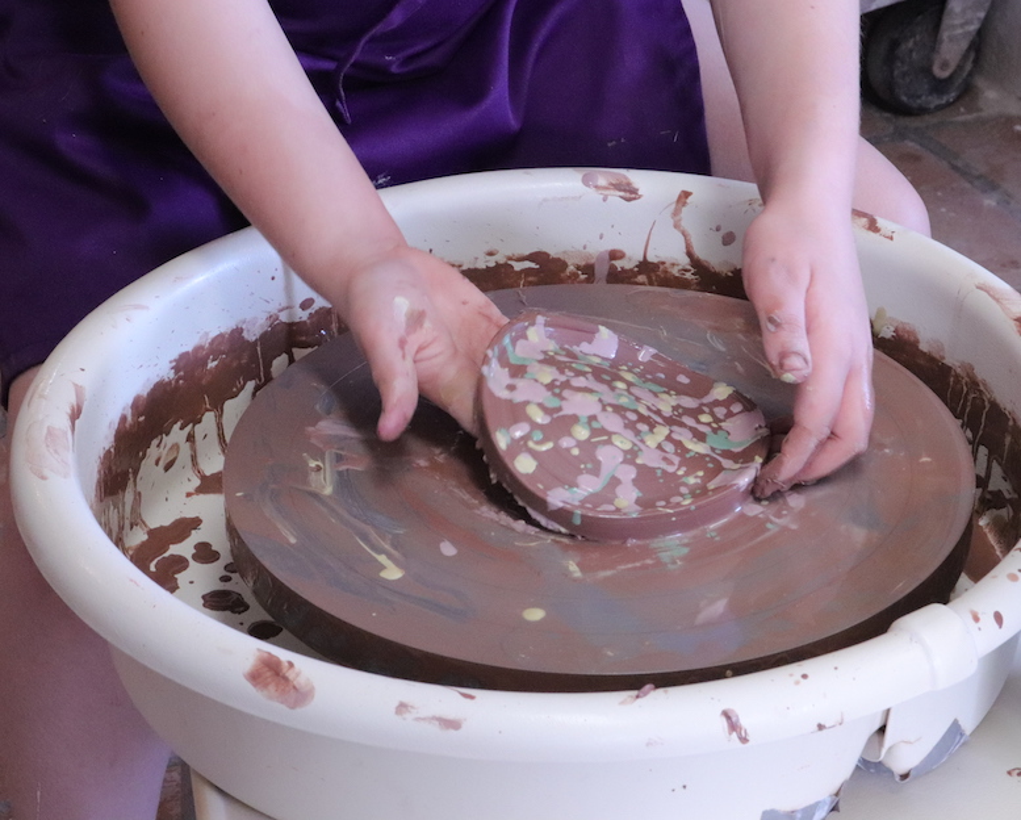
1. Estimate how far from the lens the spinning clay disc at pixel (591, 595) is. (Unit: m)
0.793m
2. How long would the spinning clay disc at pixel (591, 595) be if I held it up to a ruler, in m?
0.345m
